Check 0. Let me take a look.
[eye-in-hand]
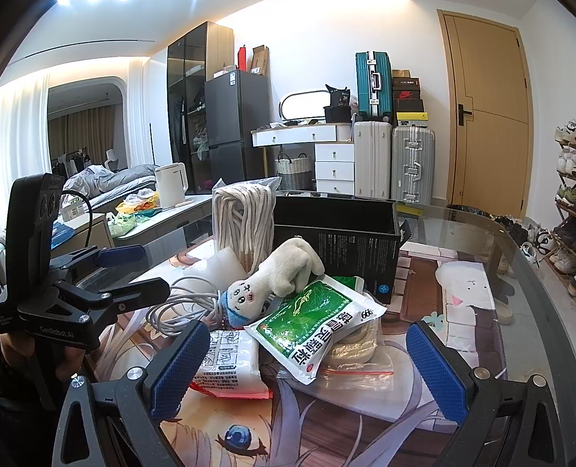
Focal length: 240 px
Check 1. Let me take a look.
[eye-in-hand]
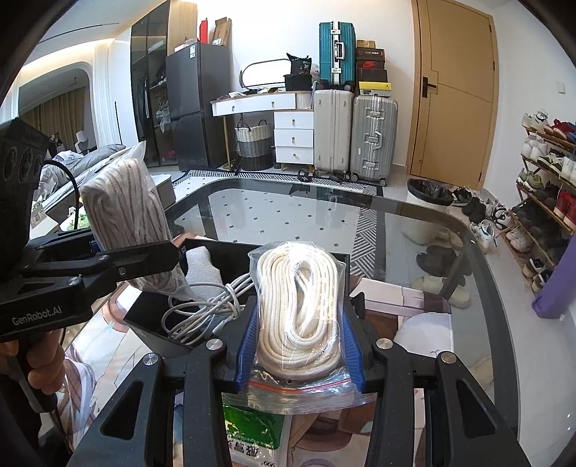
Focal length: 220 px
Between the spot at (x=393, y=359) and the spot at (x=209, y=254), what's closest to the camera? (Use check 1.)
spot at (x=393, y=359)

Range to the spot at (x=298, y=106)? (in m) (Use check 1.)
1.526

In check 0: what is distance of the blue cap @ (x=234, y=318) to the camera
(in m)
0.181

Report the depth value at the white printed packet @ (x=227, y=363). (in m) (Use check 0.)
0.137

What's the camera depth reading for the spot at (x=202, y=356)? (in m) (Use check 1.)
0.069

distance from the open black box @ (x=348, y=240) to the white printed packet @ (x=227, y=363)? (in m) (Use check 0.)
0.141

